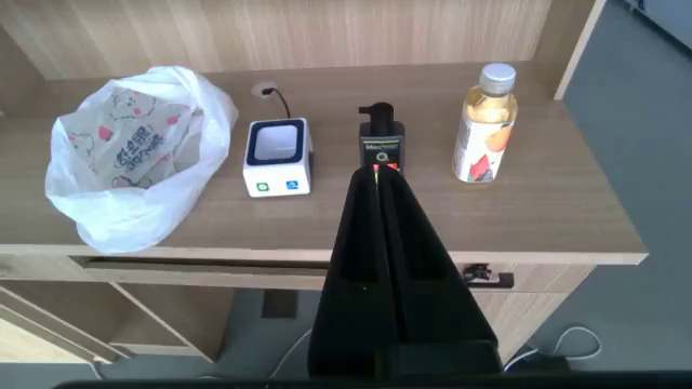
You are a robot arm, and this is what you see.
**Question:** What's the actual width across the bag at pixel (141, 146)? In cm, please. Digits only.
**Answer:** 30.4

**Question:** How far back from the lens is the bag at pixel (141, 146)? In cm, please. Digits only.
**Answer:** 62.9

